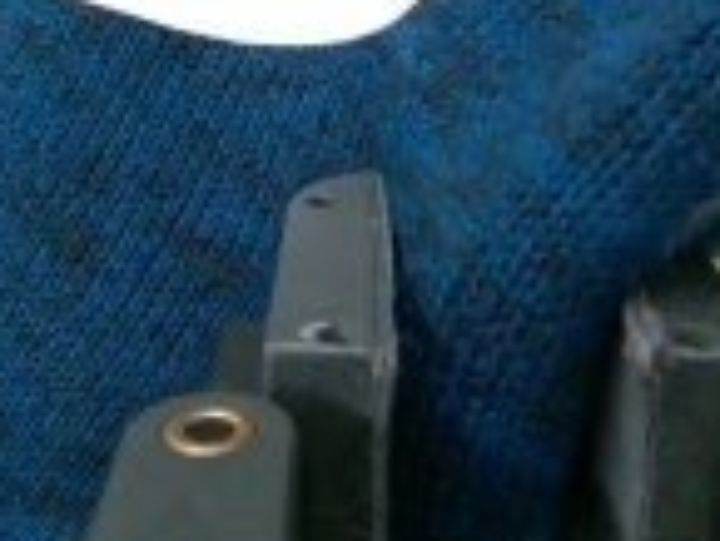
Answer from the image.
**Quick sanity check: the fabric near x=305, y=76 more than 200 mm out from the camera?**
no

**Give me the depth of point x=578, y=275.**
8.1 cm

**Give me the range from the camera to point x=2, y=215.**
12.3 cm

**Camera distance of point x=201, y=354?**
11.1 cm

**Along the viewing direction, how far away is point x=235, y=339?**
8.6 cm

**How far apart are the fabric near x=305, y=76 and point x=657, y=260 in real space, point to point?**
4.3 cm

